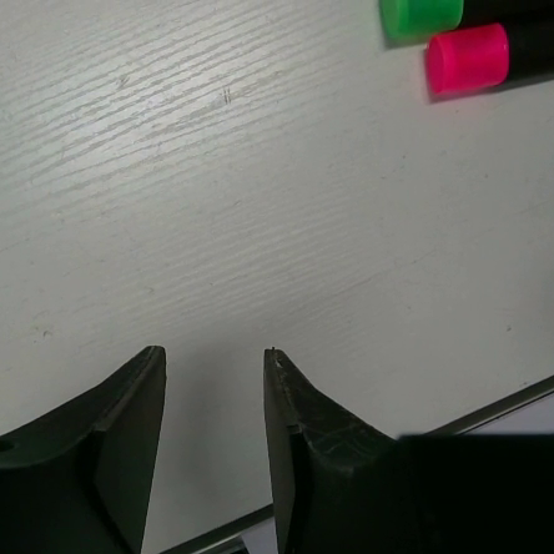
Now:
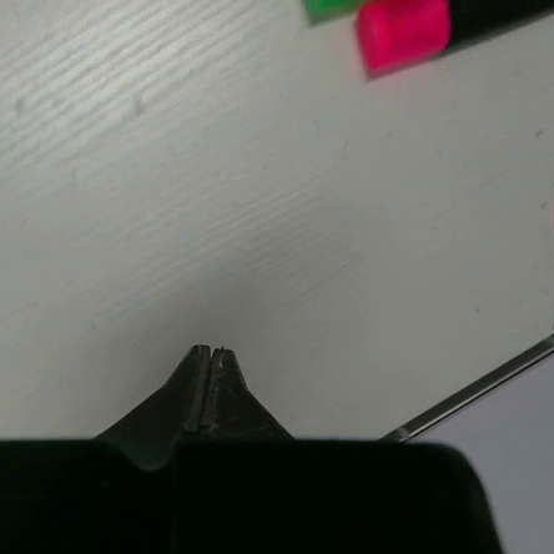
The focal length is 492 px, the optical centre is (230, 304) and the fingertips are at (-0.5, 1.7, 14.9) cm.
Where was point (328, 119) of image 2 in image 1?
[391, 131]
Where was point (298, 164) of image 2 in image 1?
[360, 167]
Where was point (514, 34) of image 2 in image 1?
out of view
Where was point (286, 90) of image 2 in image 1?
[357, 100]
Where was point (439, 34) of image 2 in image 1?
[499, 68]
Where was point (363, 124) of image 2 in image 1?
[421, 140]
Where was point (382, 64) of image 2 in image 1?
[445, 89]
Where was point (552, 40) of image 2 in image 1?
out of view
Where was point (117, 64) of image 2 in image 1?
[214, 56]
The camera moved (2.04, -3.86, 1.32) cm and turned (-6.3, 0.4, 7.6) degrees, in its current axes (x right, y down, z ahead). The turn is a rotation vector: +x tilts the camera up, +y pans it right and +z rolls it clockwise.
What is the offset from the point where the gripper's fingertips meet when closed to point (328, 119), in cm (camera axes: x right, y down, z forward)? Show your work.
Same point in image 1: (391, 131)
Lens distortion: small
Without the rotation = (391, 131) rotated by (6.3, -0.4, -7.6) degrees = (366, 47)
Parallax in y = 47 - 119 = -72 px
Pixels from centre = 47 - 304 = -257 px
Depth = (focal length * move down - pixels from centre * move ahead) / parallax = (492 * (-3.86) - (-257) * 1.32) / (-72) = (-1899.12 - (-339.24)) / (-72) = -1559.88 / (-72) = 21.7 cm
Right of the camera = (x - centre x) * depth / focal length = (328 - 230) * 21.7 / 492 = 4.3 cm
Down from the camera = (y - centre y) * depth / focal length = (119 - 304) * 21.7 / 492 = -8.2 cm
Offset = (right, down, depth) - fingertips = (4.3, -8.2, 21.7) - (-0.5, 1.7, 14.9) = (4.8, -9.9, 6.8) cm
Would the fingertips close on that exact spot? no
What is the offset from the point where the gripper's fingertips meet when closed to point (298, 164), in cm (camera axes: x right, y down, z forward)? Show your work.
Same point in image 1: (360, 167)
Lens distortion: small
Without the rotation = (360, 167) rotated by (6.3, -0.4, -7.6) degrees = (338, 90)
Parallax in y = 90 - 164 = -74 px
Pixels from centre = 90 - 304 = -214 px
Depth = (focal length * move down - pixels from centre * move ahead) / parallax = (492 * (-3.86) - (-214) * 1.32) / (-74) = (-1899.12 - (-282.48)) / (-74) = -1616.64 / (-74) = 21.8 cm
Right of the camera = (x - centre x) * depth / focal length = (298 - 230) * 21.8 / 492 = 3.0 cm
Down from the camera = (y - centre y) * depth / focal length = (164 - 304) * 21.8 / 492 = -6.2 cm
Offset = (right, down, depth) - fingertips = (3.0, -6.2, 21.8) - (-0.5, 1.7, 14.9) = (3.5, -7.9, 6.9) cm
Would the fingertips close on that exact spot? no
